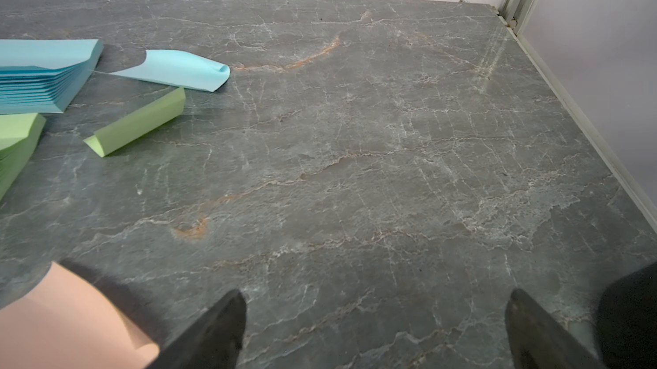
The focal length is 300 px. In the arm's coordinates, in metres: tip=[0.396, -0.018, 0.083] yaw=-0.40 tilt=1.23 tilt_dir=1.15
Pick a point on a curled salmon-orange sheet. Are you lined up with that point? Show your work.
Curled salmon-orange sheet: pixel (51, 336)
Spot straight below the gripper: (363, 356)
Error right in the image ≈ -0.145 m
Error up in the image ≈ 0.003 m
Image right, in the arm's axes = (cos(yaw), sin(yaw)) = (cos(-0.40), sin(-0.40)) = (0.921, -0.389)
Image up, in the arm's axes = (-sin(yaw), cos(yaw)) = (0.389, 0.921)
Move = error right × image right + error up × image up = -0.145 × (0.921, -0.389) + 0.003 × (0.389, 0.921) = (-0.132, 0.059) m
Goal = tip + move = (0.396, -0.018) + (-0.132, 0.059) = (0.264, 0.041) m
Length of the move = √((-0.132)² + 0.059²) = 0.145 m
Lined up (within 0.02 m)? 0.145 ≥ 0.02, so no
